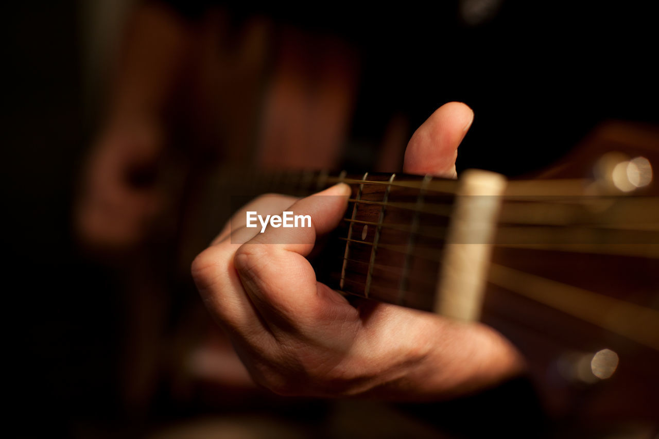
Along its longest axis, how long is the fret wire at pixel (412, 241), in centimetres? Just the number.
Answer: 4.4
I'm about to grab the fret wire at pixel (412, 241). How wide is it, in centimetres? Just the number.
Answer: 0.2
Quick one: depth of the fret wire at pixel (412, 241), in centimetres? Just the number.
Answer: 16.8
